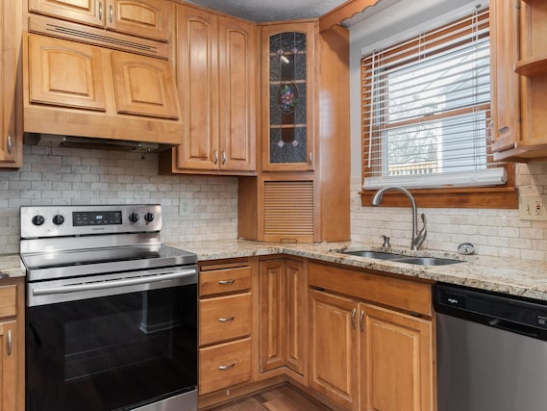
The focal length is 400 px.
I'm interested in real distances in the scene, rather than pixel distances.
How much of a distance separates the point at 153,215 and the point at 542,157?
2.16 m

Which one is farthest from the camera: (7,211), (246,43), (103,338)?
(246,43)

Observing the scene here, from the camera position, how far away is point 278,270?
100 inches

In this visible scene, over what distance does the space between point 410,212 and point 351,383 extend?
1.08 metres

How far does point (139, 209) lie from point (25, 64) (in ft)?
3.25

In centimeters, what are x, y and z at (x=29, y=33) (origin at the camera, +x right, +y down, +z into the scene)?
(-126, -89, 207)

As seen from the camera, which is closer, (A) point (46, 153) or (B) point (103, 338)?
(B) point (103, 338)

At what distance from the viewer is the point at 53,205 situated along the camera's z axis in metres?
2.32

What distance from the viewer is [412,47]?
8.23ft

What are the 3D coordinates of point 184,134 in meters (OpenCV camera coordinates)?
(-0.56, -0.45, 2.49)

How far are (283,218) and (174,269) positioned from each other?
957mm

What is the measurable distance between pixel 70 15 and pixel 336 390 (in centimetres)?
250

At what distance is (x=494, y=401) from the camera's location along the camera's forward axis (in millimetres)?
1434

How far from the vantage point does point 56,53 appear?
209 cm

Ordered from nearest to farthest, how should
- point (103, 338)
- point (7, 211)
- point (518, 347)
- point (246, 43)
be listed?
point (518, 347) → point (103, 338) → point (7, 211) → point (246, 43)

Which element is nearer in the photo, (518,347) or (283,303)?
(518,347)

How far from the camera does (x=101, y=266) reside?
1899mm

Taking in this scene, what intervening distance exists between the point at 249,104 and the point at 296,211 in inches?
32.5

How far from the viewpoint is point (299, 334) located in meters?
2.46

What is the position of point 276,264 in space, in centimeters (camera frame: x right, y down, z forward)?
(2, 37, 254)

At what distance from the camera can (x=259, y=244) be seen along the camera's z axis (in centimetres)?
269

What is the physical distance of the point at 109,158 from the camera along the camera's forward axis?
2.55 meters

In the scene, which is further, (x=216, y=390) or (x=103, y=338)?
(x=216, y=390)
